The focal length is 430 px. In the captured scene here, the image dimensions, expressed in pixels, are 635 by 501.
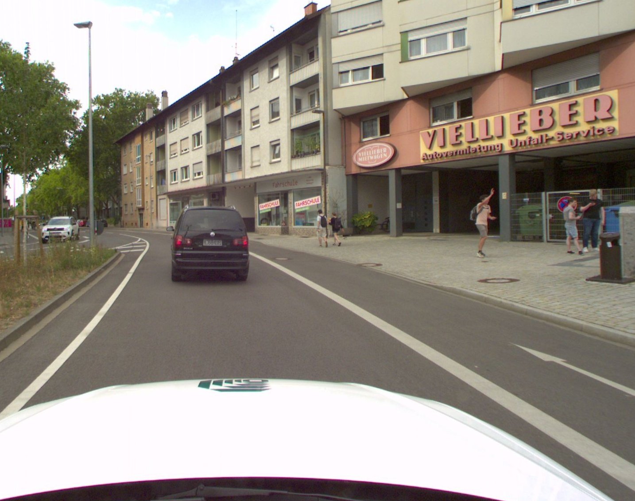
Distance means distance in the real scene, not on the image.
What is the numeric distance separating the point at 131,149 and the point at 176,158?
16656 millimetres

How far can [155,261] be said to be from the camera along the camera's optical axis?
41.8ft

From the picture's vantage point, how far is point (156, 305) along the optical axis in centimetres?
661

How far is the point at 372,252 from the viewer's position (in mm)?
17247

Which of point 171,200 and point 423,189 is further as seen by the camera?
point 171,200

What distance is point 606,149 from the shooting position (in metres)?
19.6

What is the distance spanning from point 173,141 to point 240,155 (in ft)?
41.8

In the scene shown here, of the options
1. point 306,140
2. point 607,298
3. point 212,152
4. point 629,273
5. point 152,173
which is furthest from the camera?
point 152,173

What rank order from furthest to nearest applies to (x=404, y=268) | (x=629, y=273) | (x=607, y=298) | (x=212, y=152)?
(x=212, y=152) > (x=404, y=268) > (x=629, y=273) > (x=607, y=298)

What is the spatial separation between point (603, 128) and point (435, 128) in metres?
6.46

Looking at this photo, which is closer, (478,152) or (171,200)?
(478,152)

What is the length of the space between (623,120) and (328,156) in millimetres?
12971

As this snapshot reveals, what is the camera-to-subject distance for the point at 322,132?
25.2 meters

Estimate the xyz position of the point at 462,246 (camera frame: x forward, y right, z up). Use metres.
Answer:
(17.96, 5.25, 0.21)

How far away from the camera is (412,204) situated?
27.5 meters

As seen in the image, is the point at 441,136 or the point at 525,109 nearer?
the point at 525,109

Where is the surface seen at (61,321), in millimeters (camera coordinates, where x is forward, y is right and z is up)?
(5367, -3502, -989)

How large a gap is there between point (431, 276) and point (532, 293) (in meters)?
2.90

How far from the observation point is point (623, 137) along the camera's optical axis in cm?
1630

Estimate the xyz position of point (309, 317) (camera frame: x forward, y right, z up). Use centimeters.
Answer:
(653, -18, -96)

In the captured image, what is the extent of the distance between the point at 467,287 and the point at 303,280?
334 cm

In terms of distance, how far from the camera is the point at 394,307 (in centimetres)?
774

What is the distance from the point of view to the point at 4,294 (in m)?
5.90
